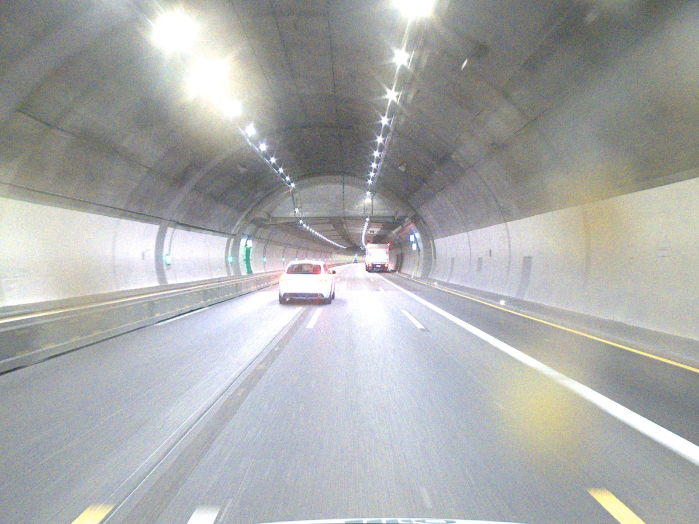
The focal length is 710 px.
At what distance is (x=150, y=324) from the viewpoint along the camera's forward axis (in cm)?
1593

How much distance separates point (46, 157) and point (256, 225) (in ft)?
139

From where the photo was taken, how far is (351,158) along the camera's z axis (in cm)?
4804

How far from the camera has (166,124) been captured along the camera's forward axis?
26829mm

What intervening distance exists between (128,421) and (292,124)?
99.8 ft

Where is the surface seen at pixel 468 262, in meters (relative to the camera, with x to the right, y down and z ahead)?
(6.91, 0.02, 40.98)

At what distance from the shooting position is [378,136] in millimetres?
36780

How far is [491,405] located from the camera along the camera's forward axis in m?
7.53

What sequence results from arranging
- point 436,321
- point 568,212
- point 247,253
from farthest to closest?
point 247,253 → point 568,212 → point 436,321

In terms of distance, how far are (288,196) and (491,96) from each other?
141 ft

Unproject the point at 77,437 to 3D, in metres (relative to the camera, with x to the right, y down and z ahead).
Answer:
(-2.32, 1.43, 6.07)

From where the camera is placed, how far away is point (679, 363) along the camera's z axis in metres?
10.7

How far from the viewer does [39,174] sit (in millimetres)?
21149

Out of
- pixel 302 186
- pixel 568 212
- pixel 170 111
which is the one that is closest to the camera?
pixel 568 212

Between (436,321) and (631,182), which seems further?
(436,321)

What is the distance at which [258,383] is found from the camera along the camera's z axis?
8648 millimetres

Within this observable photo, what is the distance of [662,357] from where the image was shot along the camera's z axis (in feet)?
37.4

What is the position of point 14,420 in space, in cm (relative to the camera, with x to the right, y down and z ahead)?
(-311, 141, 662)

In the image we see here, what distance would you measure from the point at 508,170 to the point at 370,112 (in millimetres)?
8749

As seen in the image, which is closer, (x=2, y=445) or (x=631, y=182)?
(x=2, y=445)

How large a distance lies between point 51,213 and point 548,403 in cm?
1986

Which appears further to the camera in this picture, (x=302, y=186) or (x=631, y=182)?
(x=302, y=186)

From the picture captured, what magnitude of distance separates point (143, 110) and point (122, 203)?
6.44m
